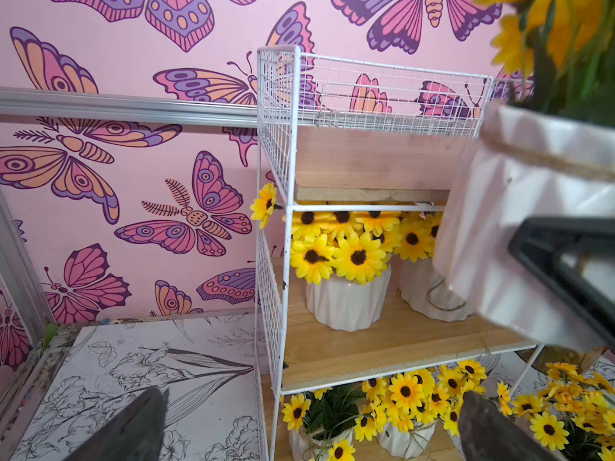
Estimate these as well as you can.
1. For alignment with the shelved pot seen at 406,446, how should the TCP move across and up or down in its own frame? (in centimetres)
13.4 centimetres to the right, then 34.7 centimetres down
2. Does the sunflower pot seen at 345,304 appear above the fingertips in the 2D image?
yes
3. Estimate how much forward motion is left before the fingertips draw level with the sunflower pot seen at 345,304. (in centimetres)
17.3 centimetres
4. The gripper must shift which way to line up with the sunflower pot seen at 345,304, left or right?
right
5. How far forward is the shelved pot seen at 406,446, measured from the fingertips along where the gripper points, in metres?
0.186 metres
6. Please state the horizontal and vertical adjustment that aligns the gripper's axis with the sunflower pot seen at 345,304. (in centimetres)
3.3 centimetres to the right, then 9.9 centimetres down
